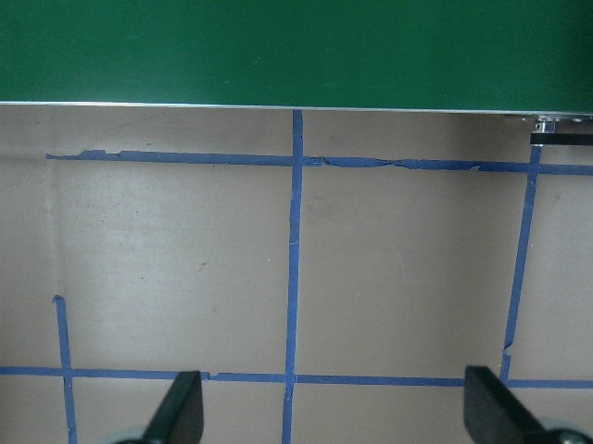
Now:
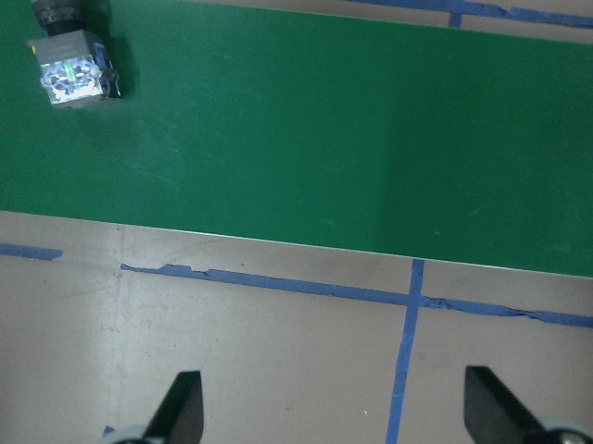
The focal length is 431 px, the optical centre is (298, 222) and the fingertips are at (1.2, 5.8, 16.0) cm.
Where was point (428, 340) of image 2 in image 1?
[313, 194]
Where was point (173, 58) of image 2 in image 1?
out of view
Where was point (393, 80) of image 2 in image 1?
out of view
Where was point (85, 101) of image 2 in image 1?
out of view
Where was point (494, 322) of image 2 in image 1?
[366, 172]
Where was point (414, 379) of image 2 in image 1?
[306, 228]
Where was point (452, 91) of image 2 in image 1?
out of view
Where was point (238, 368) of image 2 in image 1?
[158, 234]
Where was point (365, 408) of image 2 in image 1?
[268, 257]
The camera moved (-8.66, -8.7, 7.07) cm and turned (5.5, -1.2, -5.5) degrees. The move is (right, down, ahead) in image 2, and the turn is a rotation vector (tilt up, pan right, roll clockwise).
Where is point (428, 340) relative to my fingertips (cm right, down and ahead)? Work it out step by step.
Same point in image 1: (313, 194)
Lens distortion: small
Without the rotation = (313, 194) rotated by (-5.5, 1.2, 5.5) degrees = (323, 237)
Parallax in x = 323 - 428 = -105 px
Pixels from centre = 323 - 298 = 25 px
Depth = (focal length * move right - pixels from centre * move ahead) / parallax = (431 * (-8.66) - 25 * 7.07) / (-105) = (-3732.46 - 176.75) / (-105) = -3909.21 / (-105) = 37.2 cm
Right of the camera = (x - centre x) * depth / focal length = (428 - 298) * 37.2 / 431 = 11.2 cm
Down from the camera = (y - centre y) * depth / focal length = (340 - 222) * 37.2 / 431 = 10.2 cm
From the fingertips = (right, down, depth) - fingertips = (11.2, 10.2, 37.2) - (1.2, 5.8, 16.0) = (10.0, 4.4, 21.2) cm
Would closing now pinch that exact spot? no
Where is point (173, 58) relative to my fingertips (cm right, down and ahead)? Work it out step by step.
Same point in image 1: out of view, so can't triangulate
Estimated depth: about 28.3 cm
Right of the camera = (x - centre x) * depth / focal length = (173 - 298) * 28.3 / 431 = -8.2 cm
Down from the camera = (y - centre y) * depth / focal length = (58 - 222) * 28.3 / 431 = -10.8 cm
From the fingertips = (right, down, depth) - fingertips = (-8.2, -10.8, 28.3) - (1.2, 5.8, 16.0) = (-9.4, -16.6, 12.3) cm
Would closing now pinch that exact spot? no
